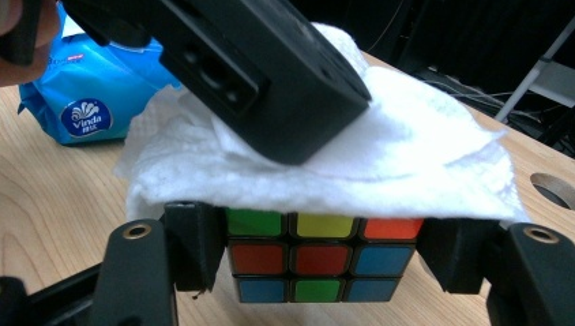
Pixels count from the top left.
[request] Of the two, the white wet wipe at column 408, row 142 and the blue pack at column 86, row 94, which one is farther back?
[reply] The blue pack, by depth.
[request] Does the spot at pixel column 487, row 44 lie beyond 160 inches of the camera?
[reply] No.
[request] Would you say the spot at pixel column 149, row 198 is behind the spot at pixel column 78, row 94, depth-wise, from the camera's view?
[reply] No.
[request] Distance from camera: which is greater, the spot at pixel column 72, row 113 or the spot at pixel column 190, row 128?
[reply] The spot at pixel column 72, row 113, it's more distant.
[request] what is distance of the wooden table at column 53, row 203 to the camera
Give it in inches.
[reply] Depth: 7.6 inches.
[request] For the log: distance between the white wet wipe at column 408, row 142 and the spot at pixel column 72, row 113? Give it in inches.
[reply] Best guess: 9.3 inches.
